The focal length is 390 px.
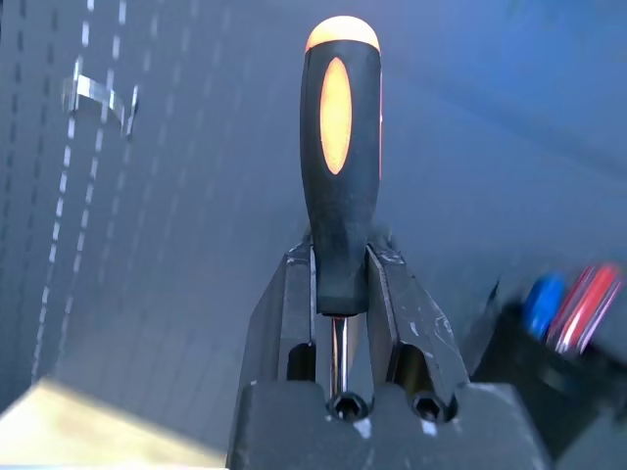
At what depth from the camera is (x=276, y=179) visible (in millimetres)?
302

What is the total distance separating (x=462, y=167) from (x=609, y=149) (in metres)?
0.098

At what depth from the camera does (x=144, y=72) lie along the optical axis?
287 mm

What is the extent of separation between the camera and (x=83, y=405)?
40.6 centimetres

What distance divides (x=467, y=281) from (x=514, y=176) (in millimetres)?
89

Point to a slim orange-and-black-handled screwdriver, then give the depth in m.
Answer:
[338, 109], 0.115 m

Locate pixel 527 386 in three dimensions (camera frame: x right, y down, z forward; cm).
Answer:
(13.1, 9.1, 23.3)

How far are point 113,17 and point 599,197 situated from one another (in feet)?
1.222

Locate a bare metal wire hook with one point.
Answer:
(99, 90)

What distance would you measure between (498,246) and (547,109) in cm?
10.3

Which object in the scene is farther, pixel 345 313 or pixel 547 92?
pixel 547 92

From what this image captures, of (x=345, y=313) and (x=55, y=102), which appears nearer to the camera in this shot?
(x=345, y=313)

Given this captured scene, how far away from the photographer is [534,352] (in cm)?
23.0

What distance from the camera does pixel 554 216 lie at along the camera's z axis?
0.286 m

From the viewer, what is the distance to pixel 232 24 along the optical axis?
26.7 centimetres

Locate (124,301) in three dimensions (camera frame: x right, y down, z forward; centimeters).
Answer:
(-17.4, 6.0, 36.0)

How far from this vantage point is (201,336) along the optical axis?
36.2 centimetres

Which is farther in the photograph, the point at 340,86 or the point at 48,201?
the point at 48,201

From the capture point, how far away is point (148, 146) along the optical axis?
30.6 cm
